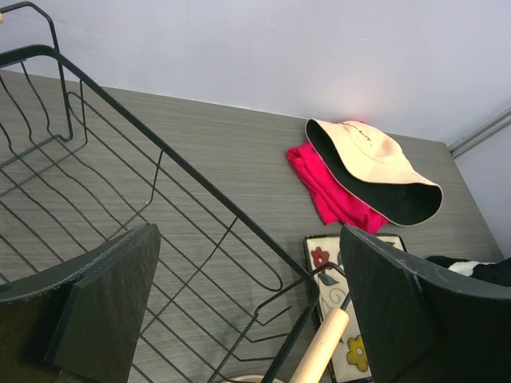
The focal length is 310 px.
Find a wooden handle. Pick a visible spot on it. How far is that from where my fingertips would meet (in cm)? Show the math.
Where the fingertips would meet: pixel (249, 231), depth ≈ 14.9 cm
Wooden handle: pixel (309, 371), depth ≈ 23.6 cm
Forward = object depth - fingertip depth = 23.6 - 14.9 = 8.7 cm
Right of the fingertips ≈ 4.4 cm
Down from the fingertips ≈ 11.7 cm
Total distance = √(forward² + right² + down²) = √(8.7² + 4.4² + 11.7²) = 15.2 cm
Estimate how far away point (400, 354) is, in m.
0.090
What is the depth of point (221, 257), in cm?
47.7
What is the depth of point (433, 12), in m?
0.516
